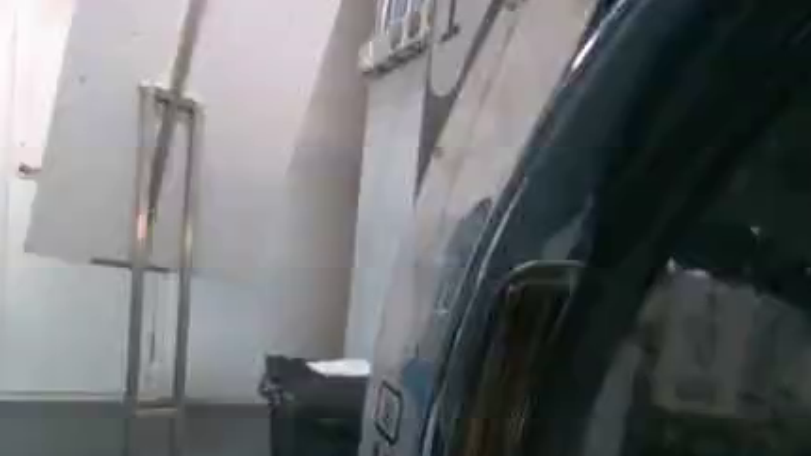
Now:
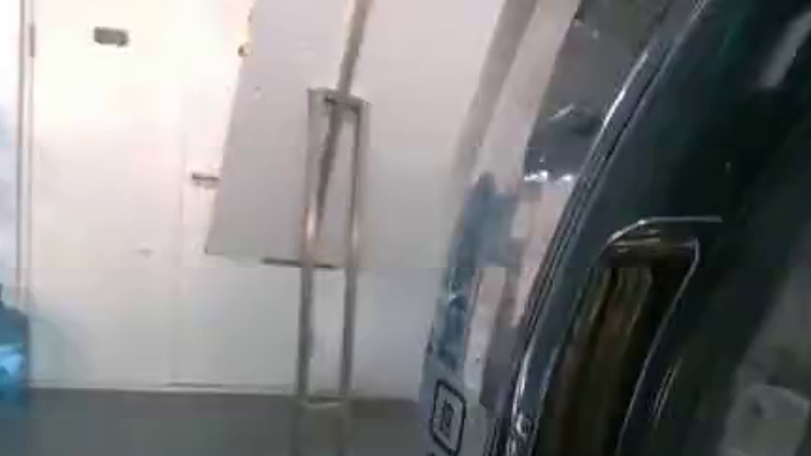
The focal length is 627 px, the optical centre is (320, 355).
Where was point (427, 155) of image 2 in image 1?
[261, 162]
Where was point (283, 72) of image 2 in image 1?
[111, 66]
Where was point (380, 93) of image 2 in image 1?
[213, 97]
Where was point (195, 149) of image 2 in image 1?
[19, 135]
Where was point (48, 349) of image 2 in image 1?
out of view
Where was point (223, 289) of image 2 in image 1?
[52, 289]
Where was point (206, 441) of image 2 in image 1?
[31, 452]
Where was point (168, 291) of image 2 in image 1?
out of view
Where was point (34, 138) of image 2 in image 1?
out of view
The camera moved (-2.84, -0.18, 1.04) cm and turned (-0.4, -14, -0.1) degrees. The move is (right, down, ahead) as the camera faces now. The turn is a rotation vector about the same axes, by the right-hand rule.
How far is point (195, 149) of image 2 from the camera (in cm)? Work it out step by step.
Same point in image 1: (19, 135)
Lens distortion: small
With the camera's turn undone = (19, 135) rotated by (0.4, 14, 0.1) degrees = (191, 147)
Shift in x = 191 - 195 = -4 px, too small to triangulate
Depth by eye: about 310.7 cm
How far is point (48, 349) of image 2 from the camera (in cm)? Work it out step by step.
Same point in image 1: out of view, so can't triangulate
Depth by eye: about 306.9 cm
